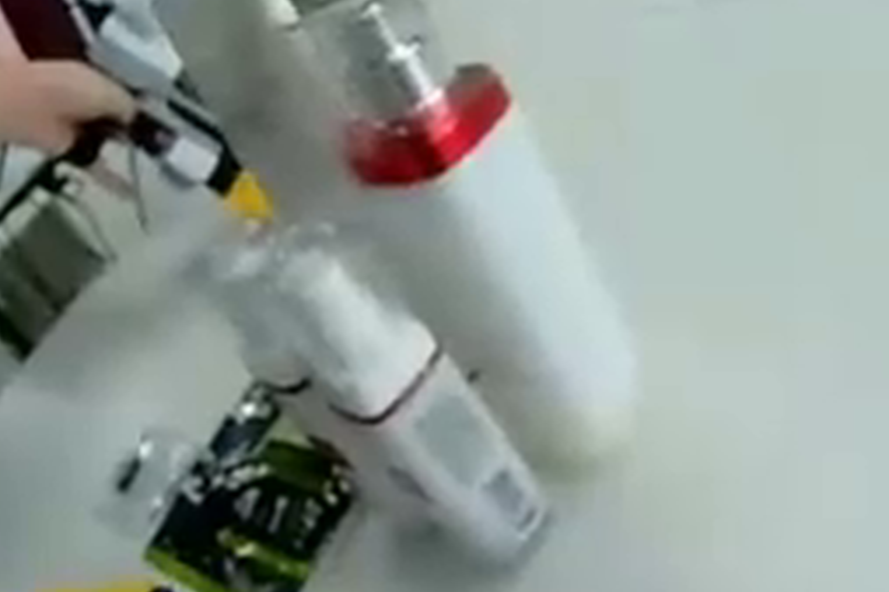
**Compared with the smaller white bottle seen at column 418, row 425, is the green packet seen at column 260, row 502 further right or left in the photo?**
Left.

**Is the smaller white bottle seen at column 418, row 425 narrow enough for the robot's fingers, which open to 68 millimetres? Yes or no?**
Yes.

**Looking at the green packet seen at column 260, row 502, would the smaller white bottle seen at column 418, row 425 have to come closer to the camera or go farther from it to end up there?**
Farther.

